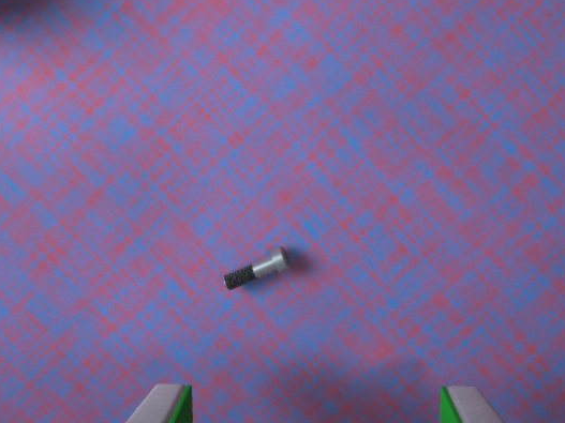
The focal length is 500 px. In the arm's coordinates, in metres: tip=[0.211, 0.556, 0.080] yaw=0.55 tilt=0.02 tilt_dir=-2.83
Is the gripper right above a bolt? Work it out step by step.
Bolt: at (259, 269)
Spot straight below the gripper: (316, 353)
Gap right in the image ≈ -0.016 m
Gap up in the image ≈ 0.029 m
Image right, in the arm's axes = (cos(yaw), sin(yaw)) = (cos(0.55), sin(0.55)) = (0.853, 0.523)
Image up, in the arm's axes = (-sin(yaw), cos(yaw)) = (-0.523, 0.853)
Move = gap right × image right + gap up × image up = -0.016 × (0.853, 0.523) + 0.029 × (-0.523, 0.853) = (-0.029, 0.016) m
Goal = tip + move = (0.211, 0.556) + (-0.029, 0.016) = (0.182, 0.572) m
Length of the move = √((-0.029)² + 0.016²) = 0.033 m
Lined up (within 0.02 m)? 0.033 ≥ 0.02, so no
